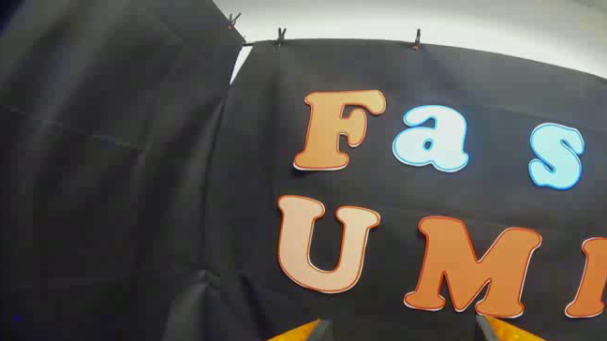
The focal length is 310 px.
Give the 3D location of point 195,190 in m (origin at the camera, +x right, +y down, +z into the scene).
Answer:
(-0.383, 0.071, 0.997)

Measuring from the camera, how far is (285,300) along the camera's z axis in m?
0.914

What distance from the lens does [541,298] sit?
1.888 ft

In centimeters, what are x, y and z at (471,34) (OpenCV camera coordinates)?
(77.2, -80.9, 118.7)

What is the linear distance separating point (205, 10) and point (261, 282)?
42.18 inches

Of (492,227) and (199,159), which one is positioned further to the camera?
(199,159)

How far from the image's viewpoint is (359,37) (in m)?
1.051

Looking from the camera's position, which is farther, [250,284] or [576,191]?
[250,284]

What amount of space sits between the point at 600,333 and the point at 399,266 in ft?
2.479

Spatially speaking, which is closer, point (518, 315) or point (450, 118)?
point (518, 315)

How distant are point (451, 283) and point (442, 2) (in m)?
1.603

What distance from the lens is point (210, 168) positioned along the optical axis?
3.475ft

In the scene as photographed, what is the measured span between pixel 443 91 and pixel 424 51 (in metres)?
0.191

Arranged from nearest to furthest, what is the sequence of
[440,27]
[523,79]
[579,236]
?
[579,236] → [523,79] → [440,27]

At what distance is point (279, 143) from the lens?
1028 millimetres

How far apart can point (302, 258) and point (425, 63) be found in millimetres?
845

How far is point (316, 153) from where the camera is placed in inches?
38.28

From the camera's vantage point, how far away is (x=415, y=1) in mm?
1355

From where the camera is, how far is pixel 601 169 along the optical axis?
582mm

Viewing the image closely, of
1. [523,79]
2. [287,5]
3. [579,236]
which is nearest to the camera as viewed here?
[579,236]

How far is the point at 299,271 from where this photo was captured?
36.26 inches

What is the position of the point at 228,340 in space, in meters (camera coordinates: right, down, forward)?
(-0.334, 0.679, 0.924)

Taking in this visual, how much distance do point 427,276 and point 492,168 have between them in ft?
1.364
